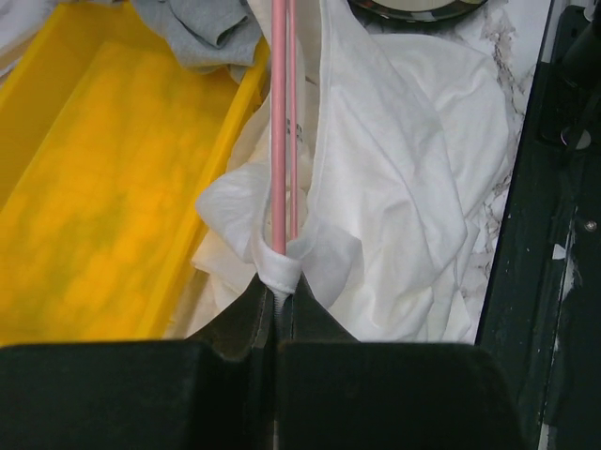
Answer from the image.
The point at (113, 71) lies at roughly 44.4 centimetres from the camera.
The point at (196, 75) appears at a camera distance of 43.5 centimetres.
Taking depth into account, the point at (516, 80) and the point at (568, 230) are 18.5 centimetres apart.
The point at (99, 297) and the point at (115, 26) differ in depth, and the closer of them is the point at (99, 297).
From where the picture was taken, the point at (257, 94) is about 37.8 centimetres away.
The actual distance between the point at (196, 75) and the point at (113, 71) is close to 10.6 centimetres.
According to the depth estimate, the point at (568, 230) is 35.8 centimetres from the camera.
